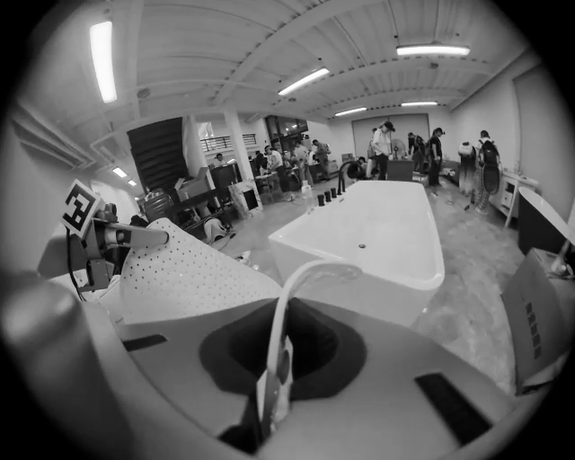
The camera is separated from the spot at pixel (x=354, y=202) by 4 ft.
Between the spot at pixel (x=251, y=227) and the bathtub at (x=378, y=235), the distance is 7 ft.
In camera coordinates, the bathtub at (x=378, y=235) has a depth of 4 ft.
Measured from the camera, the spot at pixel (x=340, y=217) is 3 ft away.
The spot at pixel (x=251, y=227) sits 8 ft from the camera.
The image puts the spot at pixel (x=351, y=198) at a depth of 4 ft.
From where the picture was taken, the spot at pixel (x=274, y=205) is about 11 ft away.
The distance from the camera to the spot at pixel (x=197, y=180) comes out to 8 ft.
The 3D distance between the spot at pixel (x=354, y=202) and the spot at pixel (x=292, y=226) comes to 3 ft.
